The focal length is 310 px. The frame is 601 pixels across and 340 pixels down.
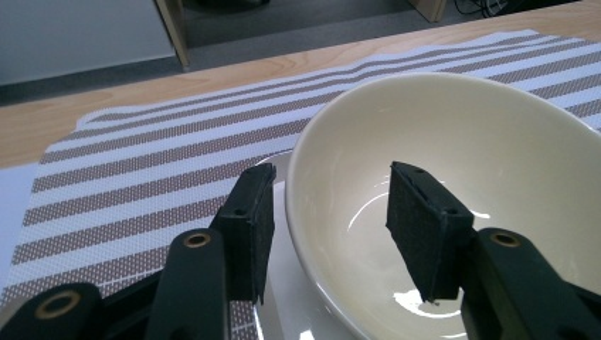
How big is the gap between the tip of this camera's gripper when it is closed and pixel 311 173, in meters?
0.010

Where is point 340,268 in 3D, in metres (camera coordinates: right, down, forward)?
(0.020, 0.050, 0.155)

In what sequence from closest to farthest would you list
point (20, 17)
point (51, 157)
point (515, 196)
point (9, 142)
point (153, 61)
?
point (515, 196), point (51, 157), point (9, 142), point (20, 17), point (153, 61)

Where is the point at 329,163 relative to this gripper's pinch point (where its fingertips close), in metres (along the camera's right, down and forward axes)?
(0.003, -0.010, 0.019)

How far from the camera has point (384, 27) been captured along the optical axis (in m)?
1.374

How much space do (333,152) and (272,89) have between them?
141mm

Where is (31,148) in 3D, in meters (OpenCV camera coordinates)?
(-0.207, -0.017, 0.234)

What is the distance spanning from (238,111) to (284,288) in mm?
134

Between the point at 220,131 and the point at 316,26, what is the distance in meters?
1.339

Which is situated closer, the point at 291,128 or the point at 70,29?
the point at 291,128

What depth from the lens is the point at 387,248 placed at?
16.0 cm

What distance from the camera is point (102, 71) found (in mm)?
1188

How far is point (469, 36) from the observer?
309 mm

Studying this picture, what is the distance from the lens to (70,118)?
0.254m

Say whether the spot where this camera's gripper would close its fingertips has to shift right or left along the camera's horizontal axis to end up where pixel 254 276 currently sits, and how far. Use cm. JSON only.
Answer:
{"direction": "left", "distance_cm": 2.1}

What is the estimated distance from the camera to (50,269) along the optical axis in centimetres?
15.8

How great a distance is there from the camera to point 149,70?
1189mm

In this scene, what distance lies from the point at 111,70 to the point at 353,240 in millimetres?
1353

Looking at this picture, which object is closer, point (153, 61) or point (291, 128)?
point (291, 128)

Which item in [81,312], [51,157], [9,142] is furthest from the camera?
[9,142]

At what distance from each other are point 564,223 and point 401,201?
0.285 ft

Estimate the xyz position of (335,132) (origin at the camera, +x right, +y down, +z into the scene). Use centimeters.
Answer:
(1.4, -1.6, 13.0)

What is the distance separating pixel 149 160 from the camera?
0.199 metres

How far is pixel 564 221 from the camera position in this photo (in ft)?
0.407

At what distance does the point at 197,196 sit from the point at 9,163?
16.1 centimetres

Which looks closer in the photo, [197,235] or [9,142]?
[197,235]

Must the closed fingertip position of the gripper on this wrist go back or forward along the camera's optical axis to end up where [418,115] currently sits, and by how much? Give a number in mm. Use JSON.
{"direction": "forward", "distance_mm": 30}
